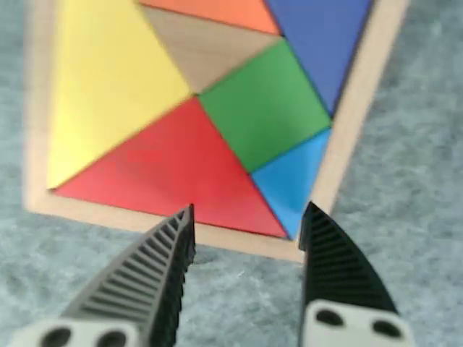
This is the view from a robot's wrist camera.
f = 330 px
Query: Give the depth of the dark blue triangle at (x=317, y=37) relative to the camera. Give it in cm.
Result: It's roughly 11.1 centimetres from the lens.
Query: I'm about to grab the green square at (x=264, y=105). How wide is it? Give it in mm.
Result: I'd say 36 millimetres.
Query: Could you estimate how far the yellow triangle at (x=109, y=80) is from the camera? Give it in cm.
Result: Close to 11.7 centimetres.
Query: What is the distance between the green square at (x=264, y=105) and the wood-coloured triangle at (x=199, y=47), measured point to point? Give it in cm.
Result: Looks like 3.0 centimetres.
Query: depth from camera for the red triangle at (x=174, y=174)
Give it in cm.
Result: The depth is 12.9 centimetres.
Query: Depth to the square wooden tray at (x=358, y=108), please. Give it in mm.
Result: 117 millimetres, roughly.
